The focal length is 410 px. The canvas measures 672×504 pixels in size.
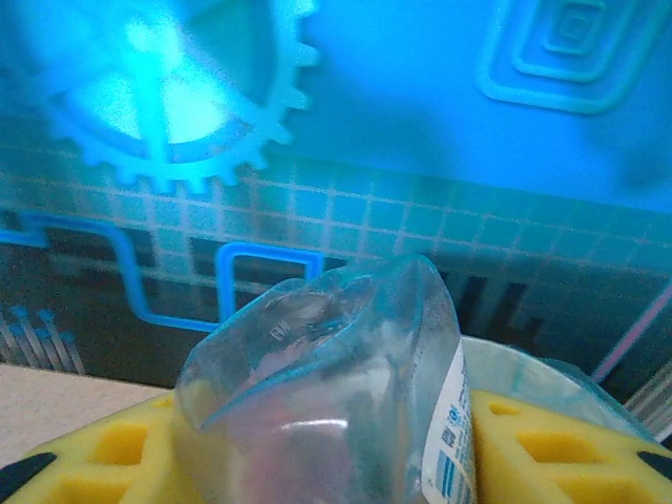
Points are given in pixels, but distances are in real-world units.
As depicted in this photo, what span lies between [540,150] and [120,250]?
1.461 feet

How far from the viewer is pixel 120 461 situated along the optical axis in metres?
0.07

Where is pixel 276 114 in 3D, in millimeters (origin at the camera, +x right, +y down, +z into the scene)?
(-53, -122, 355)

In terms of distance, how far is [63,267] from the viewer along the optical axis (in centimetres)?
49.1

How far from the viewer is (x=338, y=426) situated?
63 millimetres

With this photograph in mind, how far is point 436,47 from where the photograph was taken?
0.31 m

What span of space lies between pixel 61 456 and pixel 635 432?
353 millimetres

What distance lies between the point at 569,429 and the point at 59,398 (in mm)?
700

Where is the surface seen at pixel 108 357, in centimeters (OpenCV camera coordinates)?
(-33.0, 14.6, 58.8)

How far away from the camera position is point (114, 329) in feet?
1.80

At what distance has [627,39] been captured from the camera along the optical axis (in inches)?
11.48

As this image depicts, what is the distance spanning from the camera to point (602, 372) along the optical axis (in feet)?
1.66

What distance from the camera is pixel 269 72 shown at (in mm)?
334

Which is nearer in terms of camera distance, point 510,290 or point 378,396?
point 378,396

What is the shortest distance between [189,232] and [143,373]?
0.29m

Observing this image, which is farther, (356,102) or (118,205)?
(118,205)

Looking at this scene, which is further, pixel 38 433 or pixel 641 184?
pixel 38 433

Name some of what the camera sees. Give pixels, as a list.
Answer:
- dented clear bottle (336, 379)
